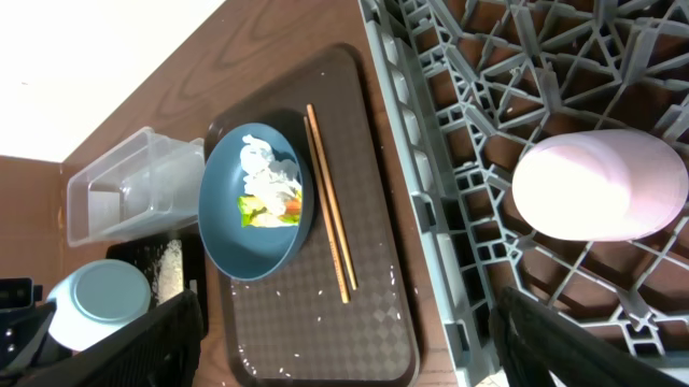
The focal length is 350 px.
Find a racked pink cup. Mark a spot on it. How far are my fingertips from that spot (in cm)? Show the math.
Where the fingertips would meet: at (340, 319), depth ≈ 9.5 cm
Racked pink cup: at (601, 181), depth ≈ 16.9 cm
Ahead = object depth − fingertip depth = 16.9 − 9.5 = 7.4 cm
Right of the fingertips ≈ 12.7 cm
Down from the fingertips ≈ -4.0 cm
Distance = √(ahead² + right² + down²) = √(7.4² + 12.7² + (-4.0)²) = 15.2 cm
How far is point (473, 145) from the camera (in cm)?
33.2
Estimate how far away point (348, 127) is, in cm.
42.3
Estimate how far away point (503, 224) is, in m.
0.306
